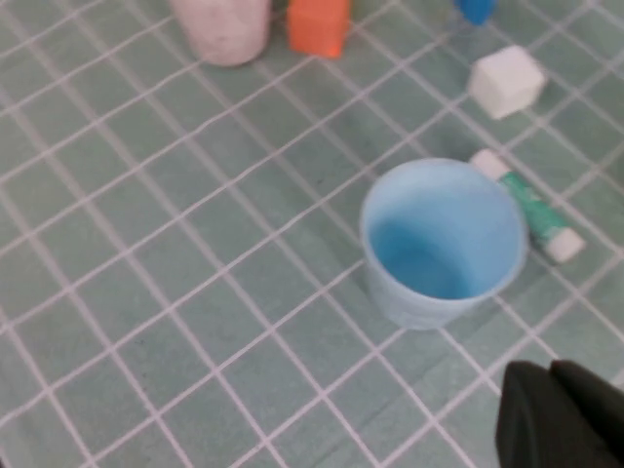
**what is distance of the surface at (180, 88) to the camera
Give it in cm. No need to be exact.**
42

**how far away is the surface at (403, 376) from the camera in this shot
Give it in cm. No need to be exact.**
34

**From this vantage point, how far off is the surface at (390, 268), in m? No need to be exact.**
0.36

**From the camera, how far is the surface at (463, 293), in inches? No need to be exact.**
14

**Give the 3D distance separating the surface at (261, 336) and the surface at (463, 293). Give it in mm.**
124

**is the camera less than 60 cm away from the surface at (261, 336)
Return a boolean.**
True

